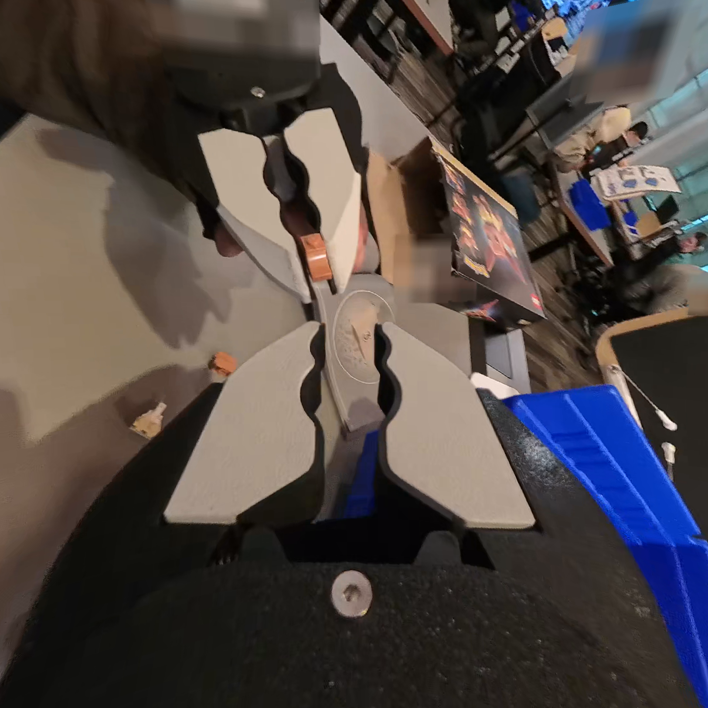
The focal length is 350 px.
Operator: Tell me which of point (450,588) and point (422,461) is more distant from the lens. Tell me briefly.
Robot: Point (422,461), by depth.
Operator: Range to point (437,374)? Tell me briefly.
Robot: Close to 10.1cm.
Operator: Compare point (376,425) with point (277,262): which one is closer to the camera? Tell me briefly.
Robot: Going with point (277,262).
Operator: Which sits closer to the camera, point (178,529) or point (274,153), in this frame? Tell me briefly.
Robot: Point (178,529), I think.
